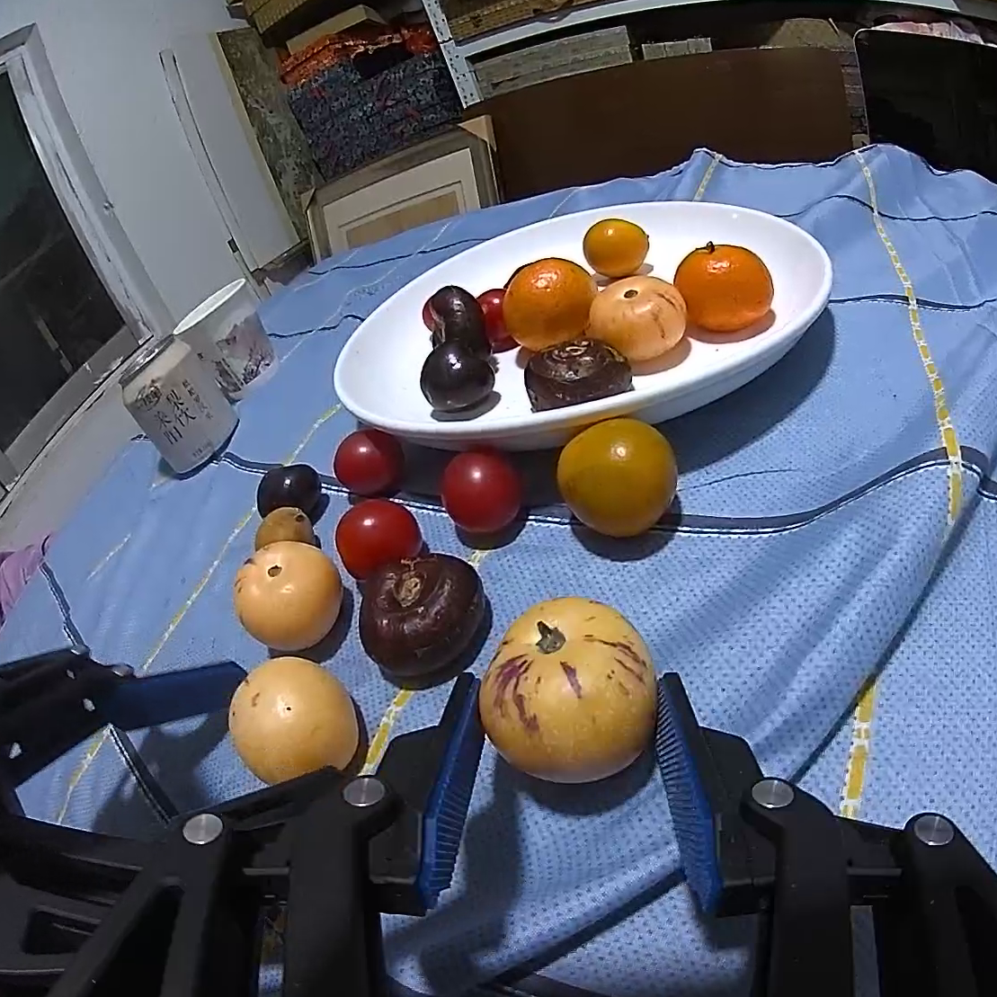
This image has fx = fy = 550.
A cursor meant for the dark fruit at column 424, row 608 was placed on the orange-yellow fruit at column 725, row 282 by mistake. Which direction, as seen in this photo, corrects it: right or left? left
Which would survive longer if the image were gradually cropped from the left: the orange-yellow fruit at column 725, row 282 or the dark fruit at column 424, row 608? the orange-yellow fruit
